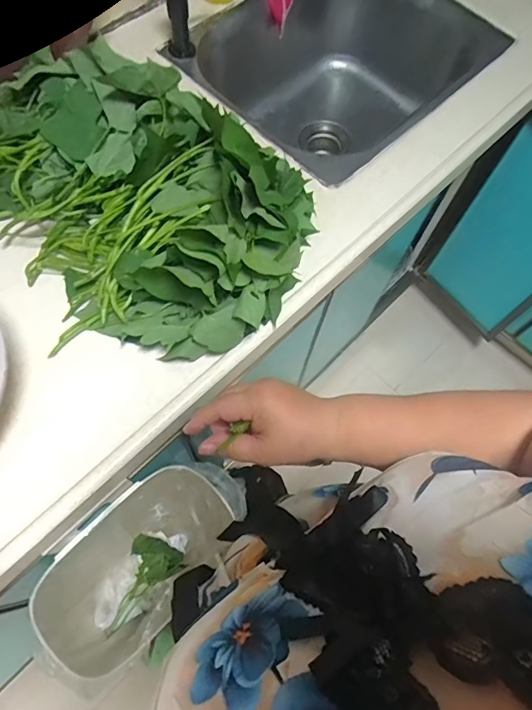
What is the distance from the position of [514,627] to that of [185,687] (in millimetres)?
171

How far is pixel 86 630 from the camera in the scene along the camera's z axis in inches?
27.23

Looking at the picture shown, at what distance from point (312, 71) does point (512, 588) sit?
1126 mm

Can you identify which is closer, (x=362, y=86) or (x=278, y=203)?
(x=278, y=203)

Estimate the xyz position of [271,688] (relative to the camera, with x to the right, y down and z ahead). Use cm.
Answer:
(0.2, 15.7, 21.7)

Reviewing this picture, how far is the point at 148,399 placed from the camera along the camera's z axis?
0.536 meters

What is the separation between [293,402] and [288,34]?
93.5cm

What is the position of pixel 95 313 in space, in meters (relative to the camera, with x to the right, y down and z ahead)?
(-0.210, -0.051, 0.571)

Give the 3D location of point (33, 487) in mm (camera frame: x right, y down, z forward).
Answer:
(-248, 142, 494)

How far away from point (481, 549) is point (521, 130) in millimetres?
979

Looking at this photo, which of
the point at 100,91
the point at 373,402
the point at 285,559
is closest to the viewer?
the point at 285,559

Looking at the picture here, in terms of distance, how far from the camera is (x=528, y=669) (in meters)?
0.176

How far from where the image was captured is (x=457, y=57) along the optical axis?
34.01 inches

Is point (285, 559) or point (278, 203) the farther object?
point (278, 203)

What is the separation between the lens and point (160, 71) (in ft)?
1.885

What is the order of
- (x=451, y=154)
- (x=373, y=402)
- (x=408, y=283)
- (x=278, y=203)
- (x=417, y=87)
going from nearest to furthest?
(x=373, y=402) < (x=278, y=203) < (x=451, y=154) < (x=417, y=87) < (x=408, y=283)

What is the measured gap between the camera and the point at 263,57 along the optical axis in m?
0.986

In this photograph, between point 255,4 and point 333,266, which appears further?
point 255,4

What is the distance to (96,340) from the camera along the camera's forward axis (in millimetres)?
563

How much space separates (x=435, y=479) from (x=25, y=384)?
1.508 ft

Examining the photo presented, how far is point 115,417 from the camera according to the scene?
1.737ft

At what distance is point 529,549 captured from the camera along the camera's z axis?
0.720ft

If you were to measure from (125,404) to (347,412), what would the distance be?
275mm
